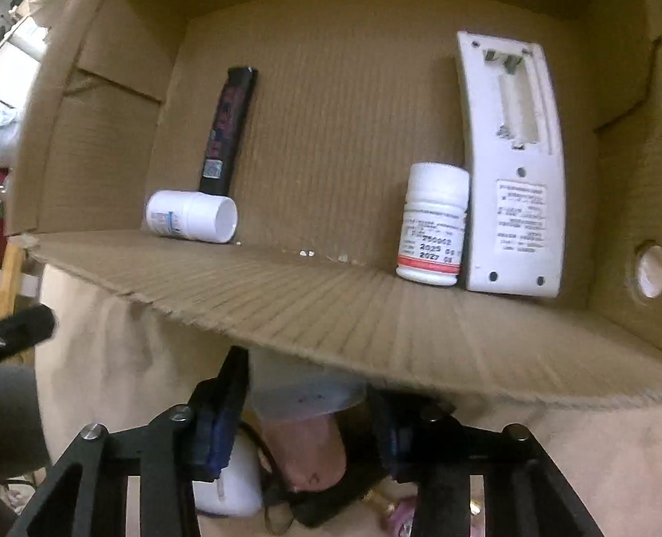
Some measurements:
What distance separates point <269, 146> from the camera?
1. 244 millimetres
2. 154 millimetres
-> 2.
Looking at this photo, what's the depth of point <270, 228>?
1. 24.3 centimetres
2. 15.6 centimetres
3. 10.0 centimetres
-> 2.
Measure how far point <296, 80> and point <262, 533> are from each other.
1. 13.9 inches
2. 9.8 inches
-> 2.
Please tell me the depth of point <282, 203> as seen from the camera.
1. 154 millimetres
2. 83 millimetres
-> 1.
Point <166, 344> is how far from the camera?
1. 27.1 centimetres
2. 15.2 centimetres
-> 2.
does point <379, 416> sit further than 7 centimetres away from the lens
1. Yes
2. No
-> 1.
